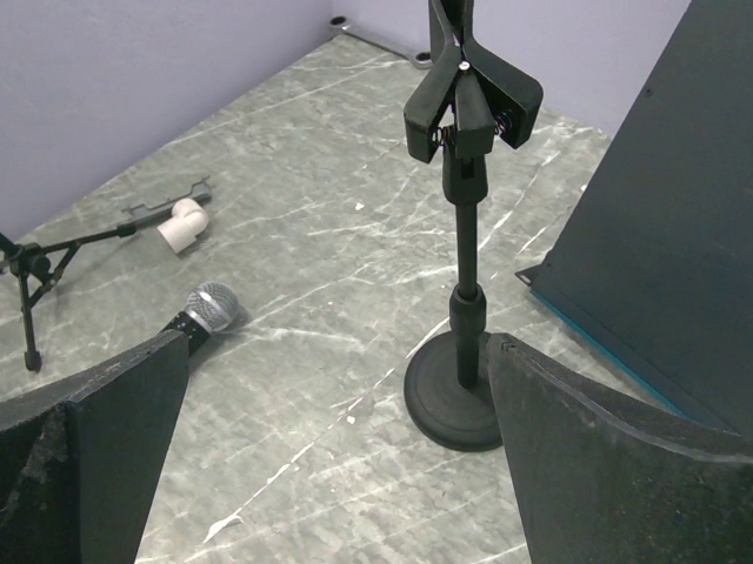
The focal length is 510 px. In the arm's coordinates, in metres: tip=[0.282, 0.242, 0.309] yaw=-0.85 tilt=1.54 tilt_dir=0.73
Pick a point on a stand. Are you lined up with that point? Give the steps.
Stand: pixel (475, 87)
Spot straight below the gripper: (419, 547)
Offset right in the picture ~ 0.053 m
Offset up in the picture ~ 0.097 m
Picture right, in the arm's axes = (cos(yaw), sin(yaw)) = (cos(-0.85), sin(-0.85)) = (0.660, -0.751)
Picture up, in the arm's axes = (-sin(yaw), cos(yaw)) = (0.751, 0.660)
Move = offset right * picture right + offset up * picture up = 0.053 * (0.660, -0.751) + 0.097 * (0.751, 0.660) = (0.108, 0.024) m
New position = tip + move = (0.282, 0.242) + (0.108, 0.024) = (0.390, 0.266) m
Length of the move = sqrt(0.108**2 + 0.024**2) = 0.111 m
Lined up (within 0.02 m)? 0.111 >= 0.02, so no
